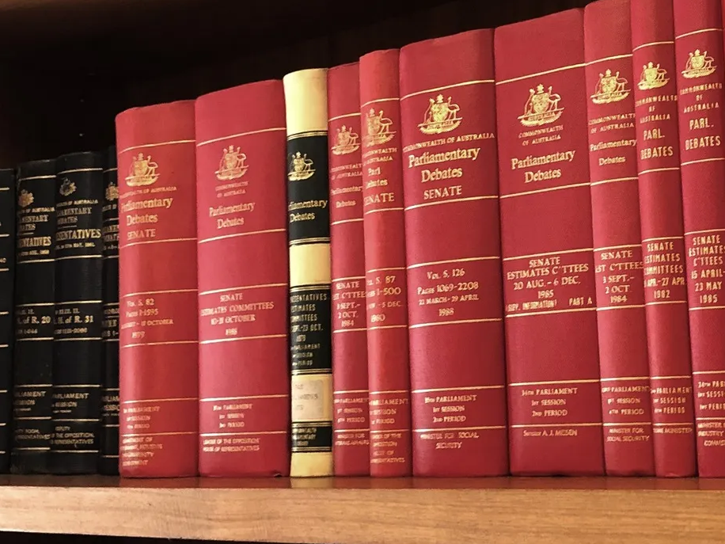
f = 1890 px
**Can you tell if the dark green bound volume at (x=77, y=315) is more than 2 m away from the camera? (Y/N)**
N

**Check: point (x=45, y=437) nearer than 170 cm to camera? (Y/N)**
Y

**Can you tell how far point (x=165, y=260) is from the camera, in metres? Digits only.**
1.221

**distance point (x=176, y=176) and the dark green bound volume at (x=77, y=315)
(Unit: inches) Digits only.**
5.8

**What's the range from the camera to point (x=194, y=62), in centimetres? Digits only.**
150.4

